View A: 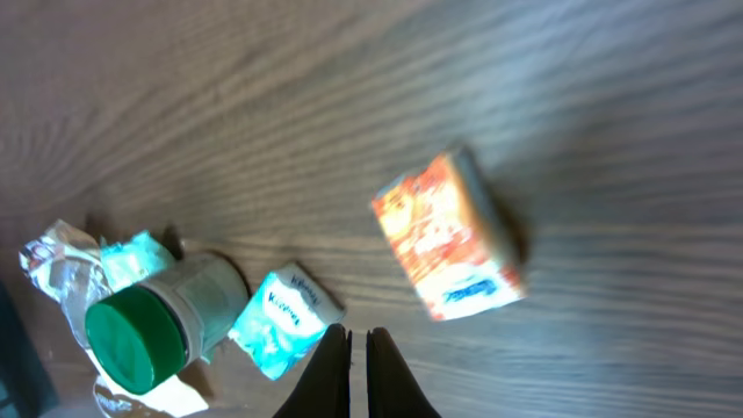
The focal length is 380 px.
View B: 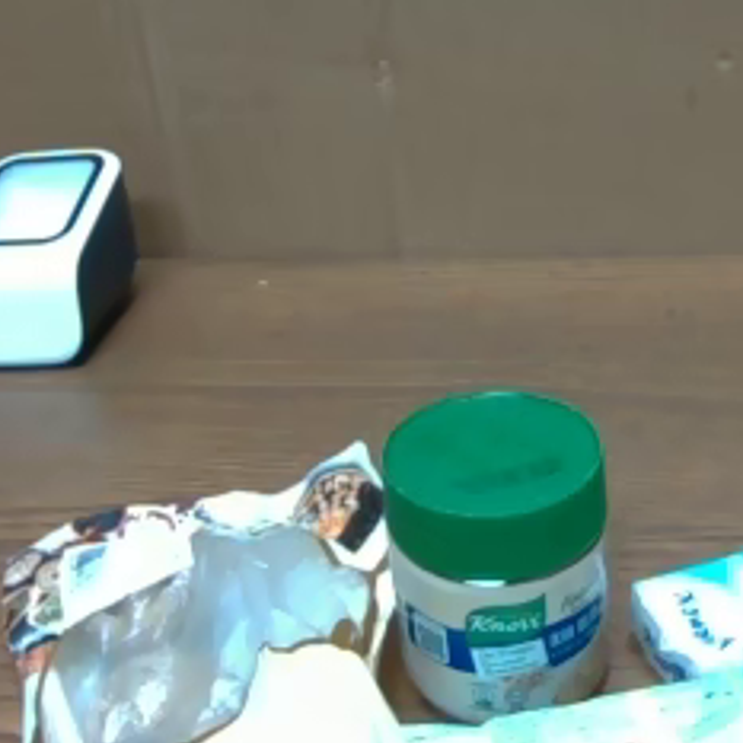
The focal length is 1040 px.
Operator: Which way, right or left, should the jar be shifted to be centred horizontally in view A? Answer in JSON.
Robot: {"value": "right"}
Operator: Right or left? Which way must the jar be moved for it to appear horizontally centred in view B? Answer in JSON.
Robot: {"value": "left"}
